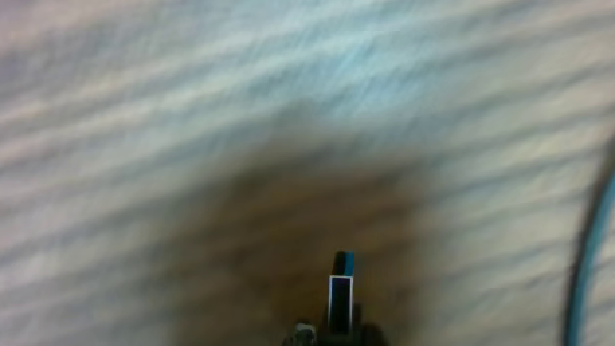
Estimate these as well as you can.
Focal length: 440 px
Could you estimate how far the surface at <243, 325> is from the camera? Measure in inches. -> 4.0 inches.
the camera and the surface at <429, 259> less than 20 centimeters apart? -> Yes.
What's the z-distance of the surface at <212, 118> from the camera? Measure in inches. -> 4.0 inches.
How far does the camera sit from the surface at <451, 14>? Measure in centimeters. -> 9.9 centimeters.
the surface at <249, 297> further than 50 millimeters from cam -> Yes.
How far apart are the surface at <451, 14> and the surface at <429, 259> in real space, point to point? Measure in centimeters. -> 5.8 centimeters.
